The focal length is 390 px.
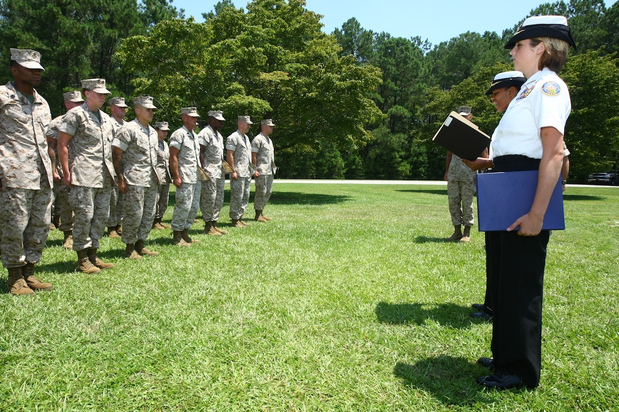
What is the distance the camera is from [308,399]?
253cm

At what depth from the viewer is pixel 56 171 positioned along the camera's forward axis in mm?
6077

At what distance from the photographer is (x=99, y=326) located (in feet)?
11.3

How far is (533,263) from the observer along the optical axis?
2504 millimetres

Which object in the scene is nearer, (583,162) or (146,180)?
(146,180)

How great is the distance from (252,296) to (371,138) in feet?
57.5

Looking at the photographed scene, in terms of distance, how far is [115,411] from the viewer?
237 centimetres

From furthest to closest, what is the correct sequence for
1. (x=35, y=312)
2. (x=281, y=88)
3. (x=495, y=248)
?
(x=281, y=88)
(x=35, y=312)
(x=495, y=248)

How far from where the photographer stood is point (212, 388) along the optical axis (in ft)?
8.58

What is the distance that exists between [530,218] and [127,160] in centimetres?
526

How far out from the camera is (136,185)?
567 cm

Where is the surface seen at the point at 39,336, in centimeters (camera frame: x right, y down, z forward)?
(-219, 106, 322)

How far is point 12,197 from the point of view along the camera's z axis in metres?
4.04

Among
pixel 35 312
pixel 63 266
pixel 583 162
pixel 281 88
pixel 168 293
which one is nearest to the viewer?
pixel 35 312

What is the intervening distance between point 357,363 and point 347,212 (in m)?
9.72

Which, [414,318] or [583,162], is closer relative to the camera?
[414,318]

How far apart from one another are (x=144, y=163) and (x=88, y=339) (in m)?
3.19

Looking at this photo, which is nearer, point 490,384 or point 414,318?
point 490,384

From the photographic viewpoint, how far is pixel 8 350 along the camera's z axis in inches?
117

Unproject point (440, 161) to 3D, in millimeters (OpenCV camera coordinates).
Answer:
(14887, -5057, 44671)

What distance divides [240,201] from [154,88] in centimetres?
827

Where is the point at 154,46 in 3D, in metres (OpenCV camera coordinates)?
(-5.58, -5.73, 14.17)

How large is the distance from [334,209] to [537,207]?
1128 centimetres
